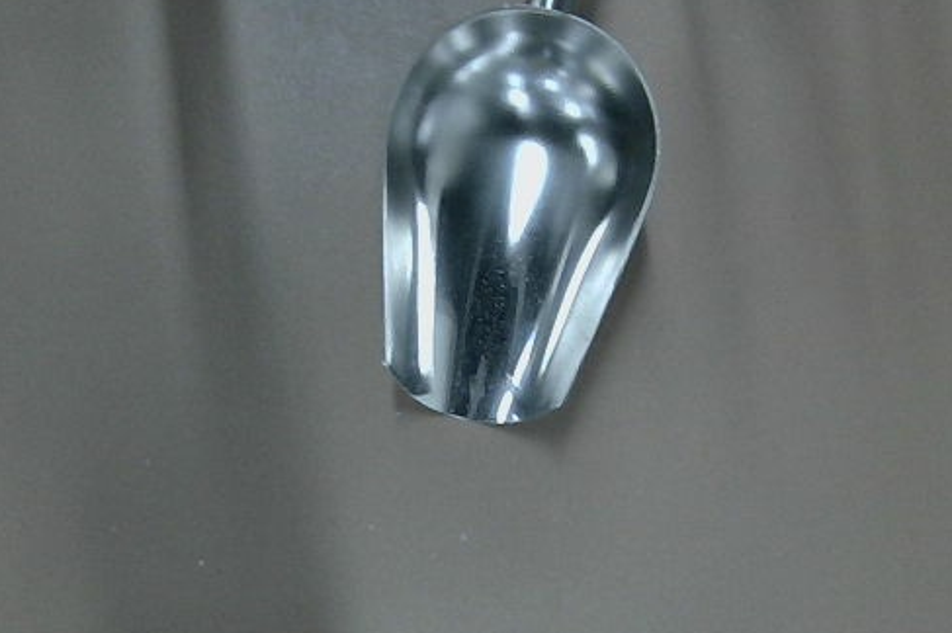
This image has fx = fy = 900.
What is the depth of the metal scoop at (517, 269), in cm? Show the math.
Actual size ≈ 14.9 cm
Opposite edges: (514, 423), (524, 5)
Size in pixels = sqrt((524 - 514)^2 + (423 - 5)^2) = 418 px
Distance from the camera = focal length * actual size / size in pixels = 900 * 14.9 / 418 = 32.1 cm
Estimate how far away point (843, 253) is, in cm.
35.8
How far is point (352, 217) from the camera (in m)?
0.355
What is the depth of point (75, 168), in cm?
35.4
